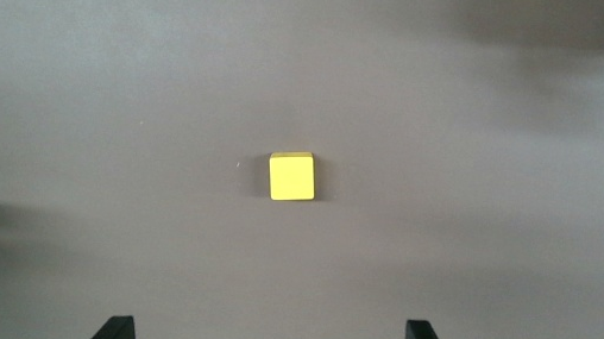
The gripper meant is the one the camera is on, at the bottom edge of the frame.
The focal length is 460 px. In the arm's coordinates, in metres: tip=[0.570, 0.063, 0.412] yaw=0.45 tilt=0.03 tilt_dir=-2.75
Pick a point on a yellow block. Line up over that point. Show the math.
Yellow block: pixel (293, 173)
Where the gripper would land: (302, 179)
Offset right in the picture: about -0.010 m
Offset up in the picture: about 0.007 m
Picture right, in the arm's axes = (cos(yaw), sin(yaw)) = (cos(0.45), sin(0.45)) = (0.900, 0.435)
Picture up, in the arm's axes = (-sin(yaw), cos(yaw)) = (-0.435, 0.900)
Move = offset right * picture right + offset up * picture up = -0.010 * (0.900, 0.435) + 0.007 * (-0.435, 0.900) = (-0.012, 0.002) m
New position = tip + move = (0.570, 0.063) + (-0.012, 0.002) = (0.558, 0.065) m
Length of the move = sqrt((-0.012)^2 + 0.002^2) = 0.012 m
Lined up to begin with (within 0.02 m)? 0.012 < 0.02, so yes
